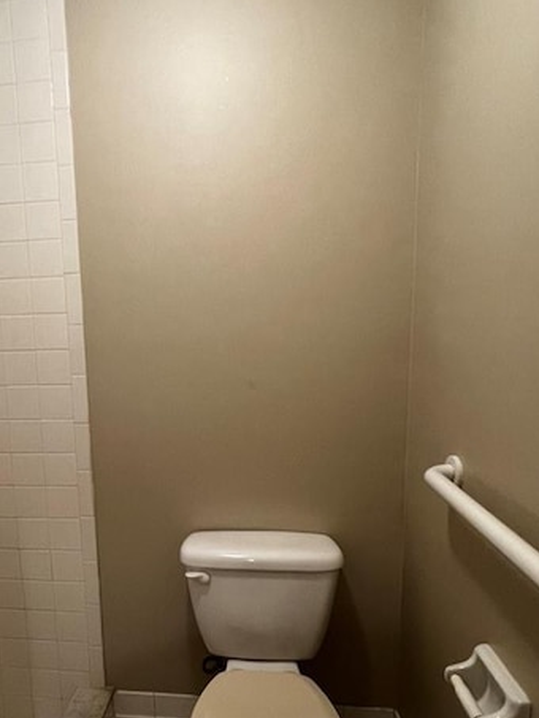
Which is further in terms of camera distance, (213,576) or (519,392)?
(213,576)

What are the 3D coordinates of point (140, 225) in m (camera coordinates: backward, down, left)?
(-1.38, -0.36, 0.38)

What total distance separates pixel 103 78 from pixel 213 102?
0.31m

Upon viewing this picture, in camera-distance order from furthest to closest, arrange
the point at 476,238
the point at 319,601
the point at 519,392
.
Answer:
the point at 319,601
the point at 476,238
the point at 519,392

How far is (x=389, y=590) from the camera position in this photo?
149 cm

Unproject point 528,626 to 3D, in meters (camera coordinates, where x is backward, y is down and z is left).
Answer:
(-0.84, 0.44, -0.40)

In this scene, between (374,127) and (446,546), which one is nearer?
(446,546)

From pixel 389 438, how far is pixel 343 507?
0.24 m

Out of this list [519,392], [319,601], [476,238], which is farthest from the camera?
[319,601]

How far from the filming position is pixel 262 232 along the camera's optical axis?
4.60 feet

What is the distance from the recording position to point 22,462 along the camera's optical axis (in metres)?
1.38

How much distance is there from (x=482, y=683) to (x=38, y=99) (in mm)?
1732

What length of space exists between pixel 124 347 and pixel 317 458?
651mm

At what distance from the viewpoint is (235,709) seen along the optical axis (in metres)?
1.05

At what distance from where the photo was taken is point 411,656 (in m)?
1.40

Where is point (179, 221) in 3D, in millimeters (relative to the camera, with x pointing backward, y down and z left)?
(-1383, -372, 269)

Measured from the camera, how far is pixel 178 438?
1417 millimetres

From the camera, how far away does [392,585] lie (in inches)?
58.9

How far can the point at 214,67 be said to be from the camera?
1.37 metres

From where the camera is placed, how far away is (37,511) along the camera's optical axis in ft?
4.58

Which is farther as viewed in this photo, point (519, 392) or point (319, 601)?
point (319, 601)

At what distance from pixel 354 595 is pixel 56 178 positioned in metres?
1.50

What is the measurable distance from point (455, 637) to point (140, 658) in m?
0.95
